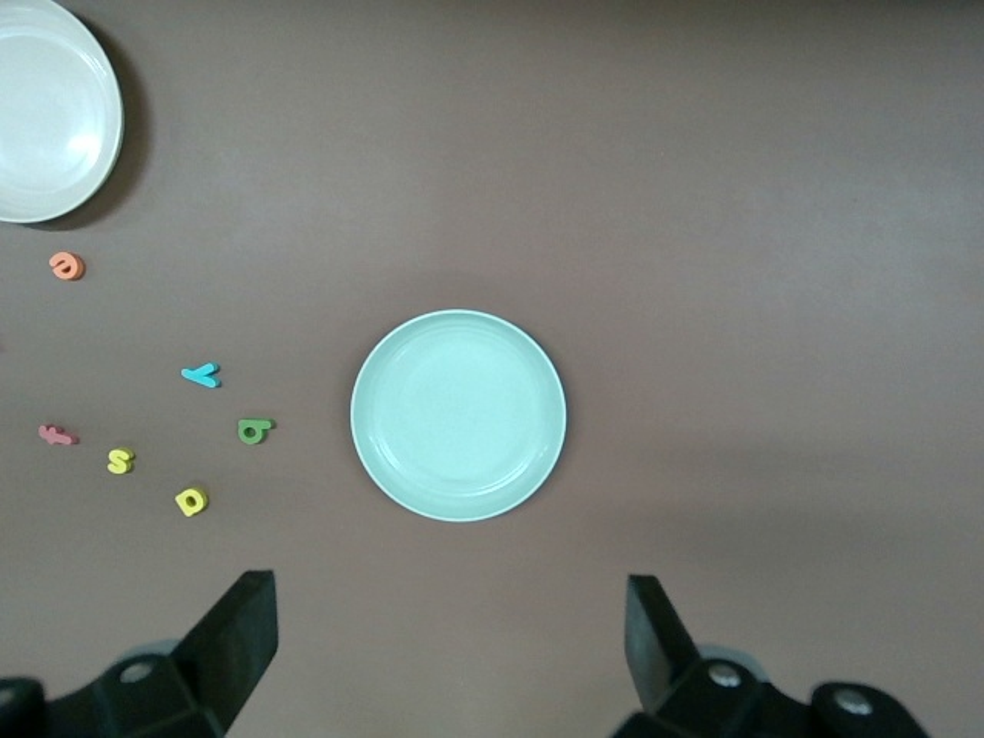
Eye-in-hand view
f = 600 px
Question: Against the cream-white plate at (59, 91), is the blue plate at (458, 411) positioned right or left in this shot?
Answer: right

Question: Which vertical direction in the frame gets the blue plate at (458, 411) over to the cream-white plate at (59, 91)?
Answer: up

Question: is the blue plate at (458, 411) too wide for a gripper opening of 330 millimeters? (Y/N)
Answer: N

